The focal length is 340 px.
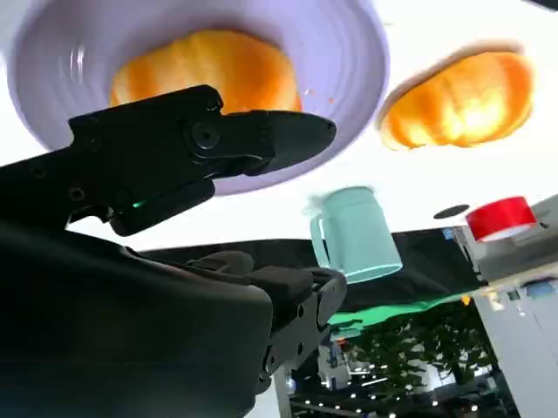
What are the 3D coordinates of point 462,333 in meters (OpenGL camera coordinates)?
(2.052, -1.359, -3.797)

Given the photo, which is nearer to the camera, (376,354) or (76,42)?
(76,42)

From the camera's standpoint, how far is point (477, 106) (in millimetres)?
218

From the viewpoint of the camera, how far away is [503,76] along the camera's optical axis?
21.3cm

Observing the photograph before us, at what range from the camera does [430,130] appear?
23.7 cm

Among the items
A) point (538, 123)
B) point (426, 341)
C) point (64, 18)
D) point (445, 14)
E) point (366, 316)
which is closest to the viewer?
point (64, 18)

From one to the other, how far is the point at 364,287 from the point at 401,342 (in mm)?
3459

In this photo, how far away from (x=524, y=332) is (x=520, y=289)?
29.1 centimetres

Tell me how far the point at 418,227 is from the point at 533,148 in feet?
0.81

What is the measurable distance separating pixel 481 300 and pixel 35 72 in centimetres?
259.2

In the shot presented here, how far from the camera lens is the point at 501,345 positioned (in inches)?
83.53

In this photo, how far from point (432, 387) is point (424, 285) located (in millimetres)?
4353

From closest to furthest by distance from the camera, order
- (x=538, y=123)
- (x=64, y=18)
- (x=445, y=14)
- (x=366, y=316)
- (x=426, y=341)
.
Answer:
(x=64, y=18) → (x=445, y=14) → (x=538, y=123) → (x=366, y=316) → (x=426, y=341)

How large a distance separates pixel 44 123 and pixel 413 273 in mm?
879

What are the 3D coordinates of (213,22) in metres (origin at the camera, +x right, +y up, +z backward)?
(-0.032, 0.093, -0.165)

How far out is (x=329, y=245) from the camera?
0.38m

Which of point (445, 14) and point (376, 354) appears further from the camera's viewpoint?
point (376, 354)

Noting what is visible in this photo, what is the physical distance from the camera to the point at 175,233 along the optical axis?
0.42 m

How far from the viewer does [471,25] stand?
199 mm

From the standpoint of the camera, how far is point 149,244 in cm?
44.2

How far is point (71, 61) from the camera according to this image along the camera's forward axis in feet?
0.55

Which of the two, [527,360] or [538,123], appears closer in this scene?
[538,123]

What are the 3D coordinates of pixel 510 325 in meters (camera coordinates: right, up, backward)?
(1.392, -0.684, -2.037)
